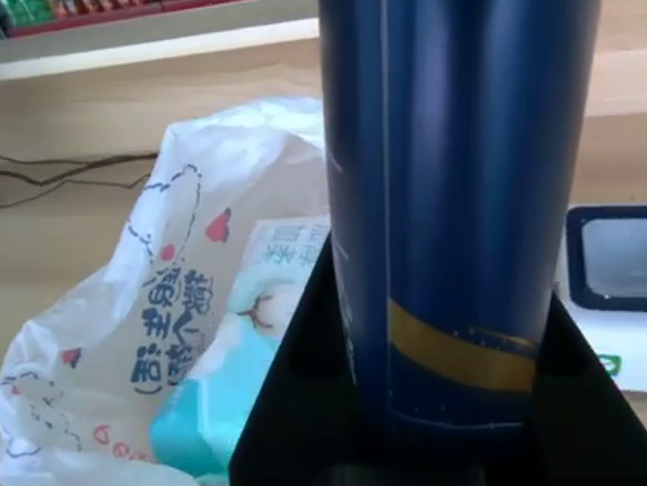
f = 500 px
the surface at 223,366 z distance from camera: 11.1 inches
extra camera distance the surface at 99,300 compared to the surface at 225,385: 1.8 inches
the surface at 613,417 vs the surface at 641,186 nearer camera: the surface at 613,417
